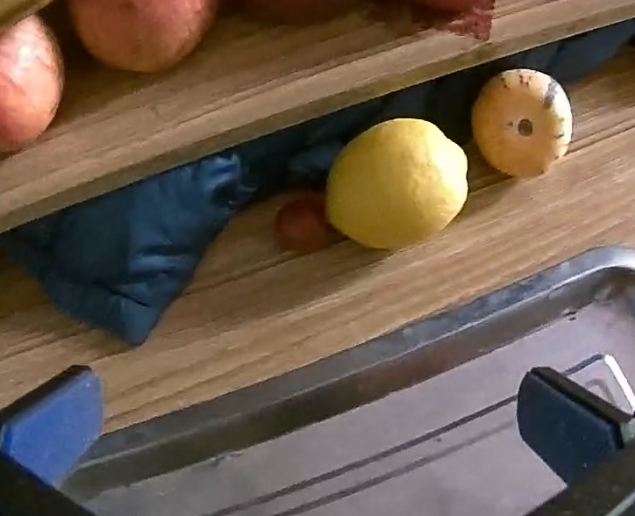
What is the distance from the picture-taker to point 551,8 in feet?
0.916

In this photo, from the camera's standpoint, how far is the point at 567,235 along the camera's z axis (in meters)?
0.297

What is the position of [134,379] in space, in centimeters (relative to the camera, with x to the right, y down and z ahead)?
(-8.3, 5.6, 28.3)

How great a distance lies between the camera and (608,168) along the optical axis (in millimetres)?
311

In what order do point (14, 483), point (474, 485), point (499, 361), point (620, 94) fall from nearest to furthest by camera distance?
point (14, 483) < point (474, 485) < point (499, 361) < point (620, 94)

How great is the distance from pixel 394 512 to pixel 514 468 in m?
0.052

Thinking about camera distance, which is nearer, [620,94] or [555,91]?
[555,91]

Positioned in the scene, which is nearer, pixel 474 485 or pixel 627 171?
pixel 474 485

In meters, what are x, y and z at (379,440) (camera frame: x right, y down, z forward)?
(0.025, 0.075, 0.259)

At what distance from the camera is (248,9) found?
27.7 cm

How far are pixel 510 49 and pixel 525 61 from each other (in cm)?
2.7

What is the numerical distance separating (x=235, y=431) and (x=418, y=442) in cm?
7.5

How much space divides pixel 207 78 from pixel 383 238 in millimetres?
104

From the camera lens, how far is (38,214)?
0.855 feet

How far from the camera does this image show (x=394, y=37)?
276 millimetres

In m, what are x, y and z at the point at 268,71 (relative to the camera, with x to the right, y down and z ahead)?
(-0.021, -0.081, 0.273)

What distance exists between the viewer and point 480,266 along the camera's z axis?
29.4cm

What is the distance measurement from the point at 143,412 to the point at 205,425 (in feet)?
0.126

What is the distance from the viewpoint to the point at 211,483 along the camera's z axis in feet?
0.836

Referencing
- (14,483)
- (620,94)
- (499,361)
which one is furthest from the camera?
(620,94)

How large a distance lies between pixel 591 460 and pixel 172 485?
0.196 m

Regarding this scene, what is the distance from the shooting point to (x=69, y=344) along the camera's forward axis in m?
0.292

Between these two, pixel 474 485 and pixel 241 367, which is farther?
pixel 241 367
